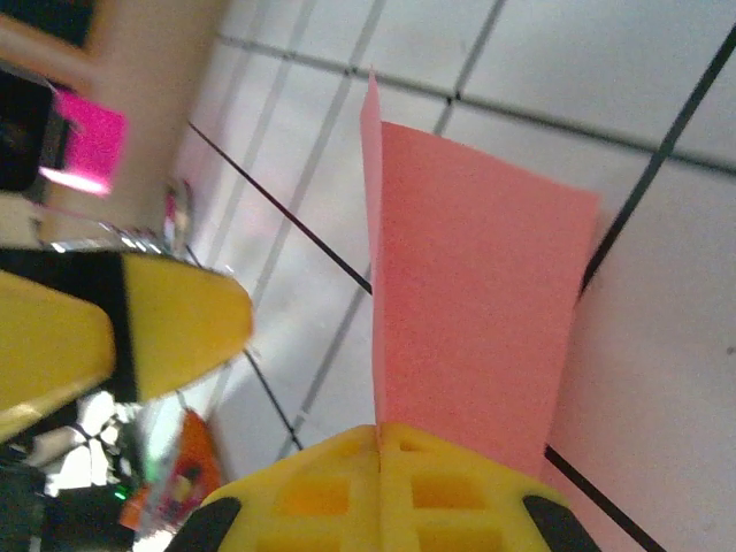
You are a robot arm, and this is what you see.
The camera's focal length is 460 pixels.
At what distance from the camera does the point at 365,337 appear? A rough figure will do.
23 cm.
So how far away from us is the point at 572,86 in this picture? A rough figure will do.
17 cm.
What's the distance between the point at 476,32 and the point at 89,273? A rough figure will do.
20 cm.
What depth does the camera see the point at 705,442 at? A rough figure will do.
12 cm.
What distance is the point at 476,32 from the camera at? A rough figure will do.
21 cm.
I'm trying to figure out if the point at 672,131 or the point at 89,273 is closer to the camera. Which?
The point at 672,131.
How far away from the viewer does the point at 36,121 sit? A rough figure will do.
16 cm.
